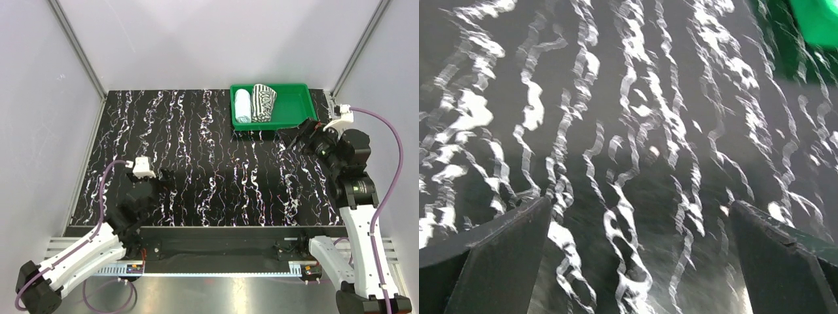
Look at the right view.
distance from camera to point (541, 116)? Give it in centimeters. 30.7
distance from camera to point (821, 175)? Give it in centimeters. 33.6
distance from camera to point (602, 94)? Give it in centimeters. 33.2
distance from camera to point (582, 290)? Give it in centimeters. 24.5
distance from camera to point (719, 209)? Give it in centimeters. 29.6
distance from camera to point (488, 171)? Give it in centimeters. 27.4
